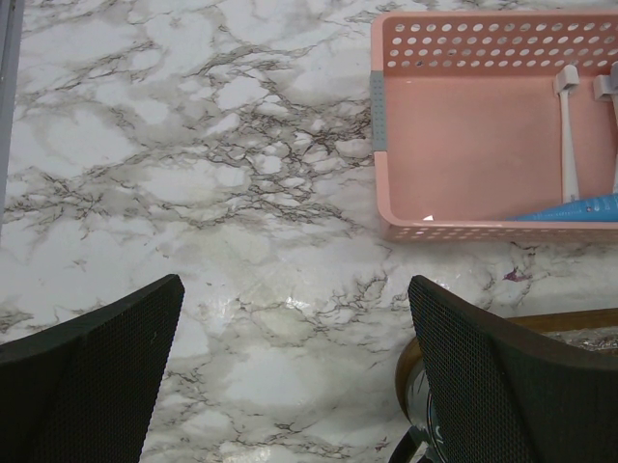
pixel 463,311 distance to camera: 0.105 metres
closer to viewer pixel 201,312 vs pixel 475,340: pixel 475,340
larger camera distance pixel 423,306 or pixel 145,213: pixel 145,213
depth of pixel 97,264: 0.383 metres
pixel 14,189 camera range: 0.408 metres
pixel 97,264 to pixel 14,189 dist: 0.135 metres
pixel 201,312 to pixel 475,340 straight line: 0.316 metres
